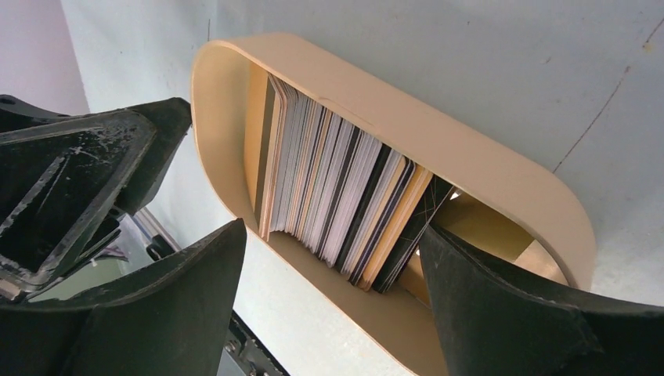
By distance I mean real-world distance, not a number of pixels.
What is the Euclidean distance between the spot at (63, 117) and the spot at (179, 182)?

16.7 centimetres

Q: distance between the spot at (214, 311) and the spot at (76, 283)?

79.9 centimetres

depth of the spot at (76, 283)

70.5 centimetres

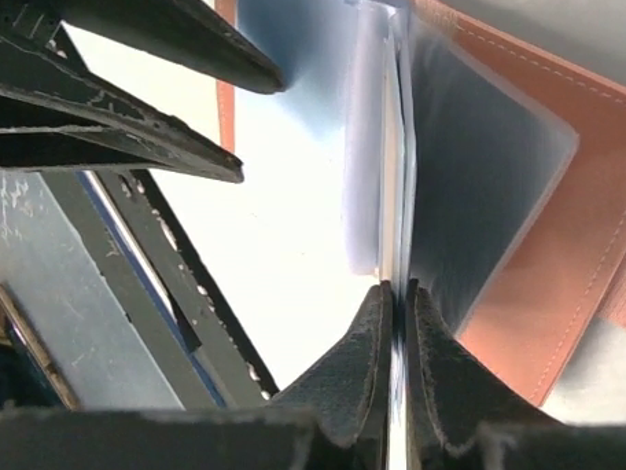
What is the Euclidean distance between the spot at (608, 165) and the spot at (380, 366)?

7.9 centimetres

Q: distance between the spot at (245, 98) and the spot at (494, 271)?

11.2 centimetres

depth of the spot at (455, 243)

16.1 centimetres

